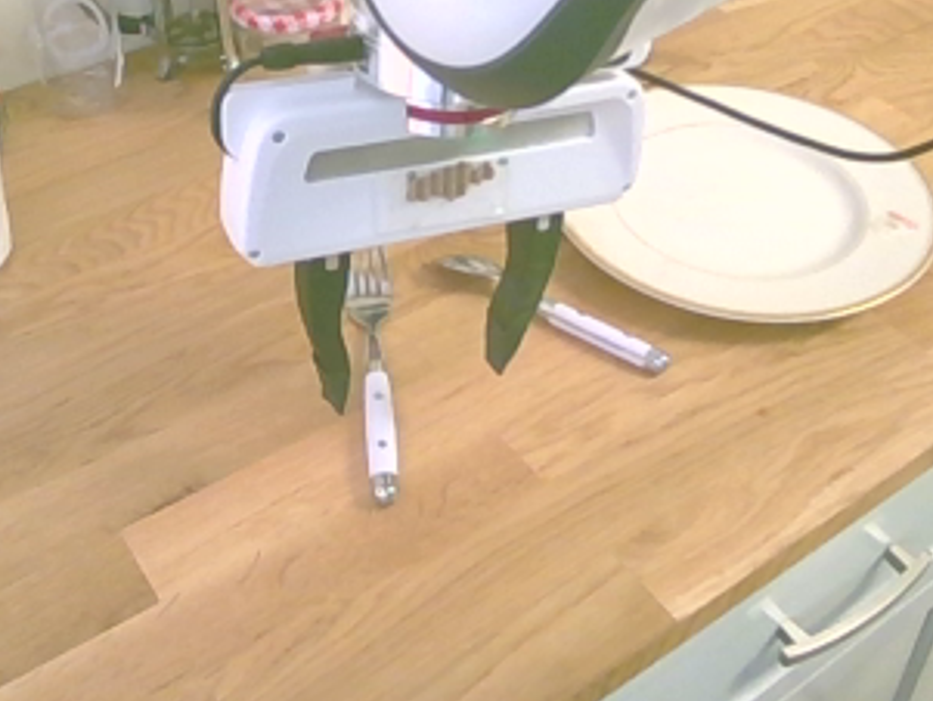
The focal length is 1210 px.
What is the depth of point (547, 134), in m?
0.55
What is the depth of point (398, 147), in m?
0.53
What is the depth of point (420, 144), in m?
0.53
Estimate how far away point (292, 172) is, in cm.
50.8
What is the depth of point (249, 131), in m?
0.50
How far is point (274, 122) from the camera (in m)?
0.49
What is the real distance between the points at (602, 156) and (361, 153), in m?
0.12
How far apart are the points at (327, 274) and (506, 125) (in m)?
0.10
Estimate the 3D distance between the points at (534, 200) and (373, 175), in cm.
8.5
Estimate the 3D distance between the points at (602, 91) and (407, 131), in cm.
9.0
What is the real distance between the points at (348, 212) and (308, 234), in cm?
2.0
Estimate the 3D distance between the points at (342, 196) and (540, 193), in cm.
9.9
